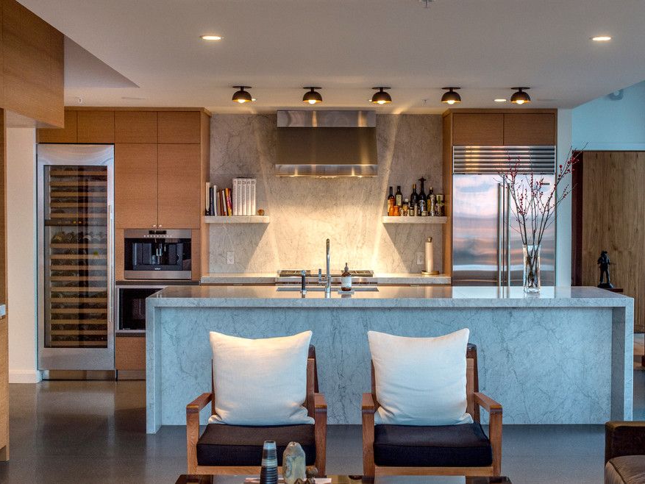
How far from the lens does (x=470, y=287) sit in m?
5.59

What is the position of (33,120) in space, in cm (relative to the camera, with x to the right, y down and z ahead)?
(-197, -83, 501)

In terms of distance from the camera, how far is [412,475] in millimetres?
3287

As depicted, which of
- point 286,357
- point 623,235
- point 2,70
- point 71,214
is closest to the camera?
point 286,357

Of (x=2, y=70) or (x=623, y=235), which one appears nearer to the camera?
(x=2, y=70)

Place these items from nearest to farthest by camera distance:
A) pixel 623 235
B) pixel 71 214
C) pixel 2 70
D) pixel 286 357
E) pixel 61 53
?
pixel 286 357, pixel 2 70, pixel 61 53, pixel 71 214, pixel 623 235

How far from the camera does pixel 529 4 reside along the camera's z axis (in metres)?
3.57

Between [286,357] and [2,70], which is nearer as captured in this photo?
[286,357]

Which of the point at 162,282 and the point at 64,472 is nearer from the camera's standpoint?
the point at 64,472

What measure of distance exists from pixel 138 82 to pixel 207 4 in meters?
2.29

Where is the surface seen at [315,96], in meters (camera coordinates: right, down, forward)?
(-0.06, -1.13, 5.70)

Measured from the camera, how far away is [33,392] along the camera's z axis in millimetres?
6549

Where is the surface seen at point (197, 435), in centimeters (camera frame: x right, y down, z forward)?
(-60, 93, 351)

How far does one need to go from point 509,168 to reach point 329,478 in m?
4.74

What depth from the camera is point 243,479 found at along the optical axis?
9.69 ft

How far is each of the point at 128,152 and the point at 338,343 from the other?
317 centimetres

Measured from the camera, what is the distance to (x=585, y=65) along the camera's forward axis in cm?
505

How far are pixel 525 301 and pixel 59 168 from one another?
14.9 feet

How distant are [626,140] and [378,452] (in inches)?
202

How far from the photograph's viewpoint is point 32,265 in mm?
6967

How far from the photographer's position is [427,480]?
10.5 feet

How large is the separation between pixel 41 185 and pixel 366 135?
316cm

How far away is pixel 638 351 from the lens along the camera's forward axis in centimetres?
842
